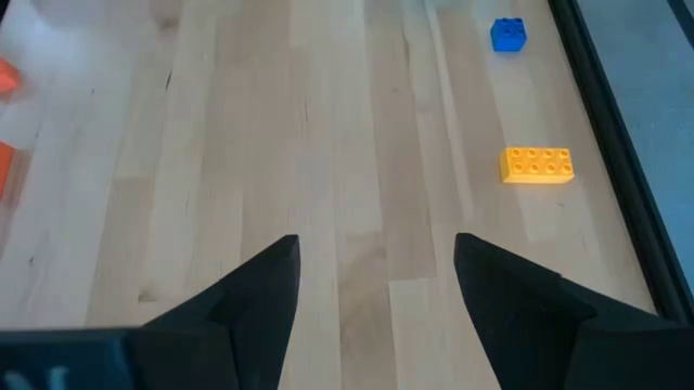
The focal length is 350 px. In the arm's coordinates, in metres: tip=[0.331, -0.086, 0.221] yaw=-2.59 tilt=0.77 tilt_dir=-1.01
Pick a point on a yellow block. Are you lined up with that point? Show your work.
Yellow block: at (537, 166)
Where the gripper would land if it went straight down: (360, 315)
Gap right in the image ≈ 0.180 m
Gap up in the image ≈ 0.137 m
Image right, in the arm's axes = (cos(yaw), sin(yaw)) = (cos(-2.59), sin(-2.59)) = (-0.852, -0.524)
Image up, in the arm's axes = (-sin(yaw), cos(yaw)) = (0.524, -0.852)
Move = gap right × image right + gap up × image up = 0.180 × (-0.852, -0.524) + 0.137 × (0.524, -0.852) = (-0.082, -0.211) m
Goal = tip + move = (0.331, -0.086) + (-0.082, -0.211) = (0.249, -0.297) m
Distance to move = √((-0.082)² + (-0.211)²) = 0.226 m
Lined up (within 0.02 m)? 0.226 ≥ 0.02, so no
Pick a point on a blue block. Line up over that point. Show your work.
Blue block: at (506, 34)
Where the gripper would land if it went straight down: (360, 315)
Gap right in the image ≈ 0.179 m
Gap up in the image ≈ 0.312 m
Image right, in the arm's axes = (cos(yaw), sin(yaw)) = (cos(-2.59), sin(-2.59)) = (-0.852, -0.524)
Image up, in the arm's axes = (-sin(yaw), cos(yaw)) = (0.524, -0.852)
Move = gap right × image right + gap up × image up = 0.179 × (-0.852, -0.524) + 0.312 × (0.524, -0.852) = (0.011, -0.360) m
Goal = tip + move = (0.331, -0.086) + (0.011, -0.360) = (0.342, -0.446) m
Distance to move = √(0.011² + (-0.360)²) = 0.360 m
Lined up to begin with (within 0.02 m)? 0.360 ≥ 0.02, so no
